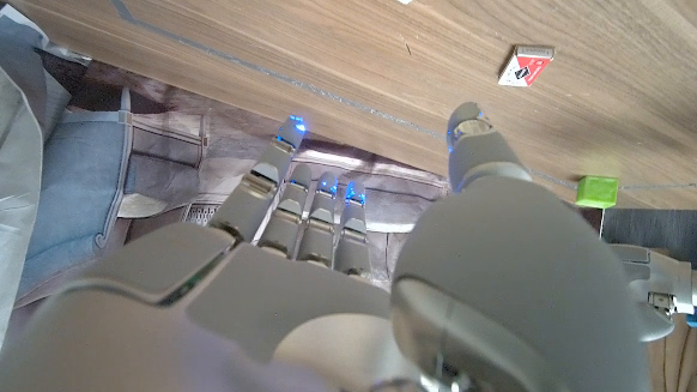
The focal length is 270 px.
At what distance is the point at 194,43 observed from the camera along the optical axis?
0.43 meters

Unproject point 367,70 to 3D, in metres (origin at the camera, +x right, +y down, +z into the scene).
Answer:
(0.027, -0.173, 0.398)

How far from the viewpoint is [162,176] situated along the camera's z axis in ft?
2.05

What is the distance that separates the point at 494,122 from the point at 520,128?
47 millimetres

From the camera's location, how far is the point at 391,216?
0.86 meters

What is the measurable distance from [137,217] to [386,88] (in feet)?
2.08

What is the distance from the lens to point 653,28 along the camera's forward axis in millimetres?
244

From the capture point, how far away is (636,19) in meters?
0.24

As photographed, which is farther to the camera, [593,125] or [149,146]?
[149,146]

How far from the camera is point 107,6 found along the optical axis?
0.38 m

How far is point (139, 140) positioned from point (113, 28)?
0.851ft

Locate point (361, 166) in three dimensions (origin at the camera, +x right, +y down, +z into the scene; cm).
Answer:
(3.7, -8.5, 82.0)

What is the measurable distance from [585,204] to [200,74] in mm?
896

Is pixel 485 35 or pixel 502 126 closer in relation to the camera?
pixel 485 35

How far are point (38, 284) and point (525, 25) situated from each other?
92.5 centimetres

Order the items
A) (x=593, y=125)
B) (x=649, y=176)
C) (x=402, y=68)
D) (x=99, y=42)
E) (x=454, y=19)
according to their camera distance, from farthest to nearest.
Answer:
(x=649, y=176), (x=99, y=42), (x=593, y=125), (x=402, y=68), (x=454, y=19)

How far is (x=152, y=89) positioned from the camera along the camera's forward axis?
62.1 centimetres

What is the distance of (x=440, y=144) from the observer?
2.053ft

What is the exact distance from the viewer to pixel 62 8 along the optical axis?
16.09 inches

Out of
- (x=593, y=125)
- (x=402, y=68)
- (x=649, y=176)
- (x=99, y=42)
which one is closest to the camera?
(x=402, y=68)

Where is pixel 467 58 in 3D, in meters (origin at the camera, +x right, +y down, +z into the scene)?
(0.143, -0.154, 0.328)

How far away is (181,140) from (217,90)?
0.15m

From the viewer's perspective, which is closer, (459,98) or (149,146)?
(459,98)
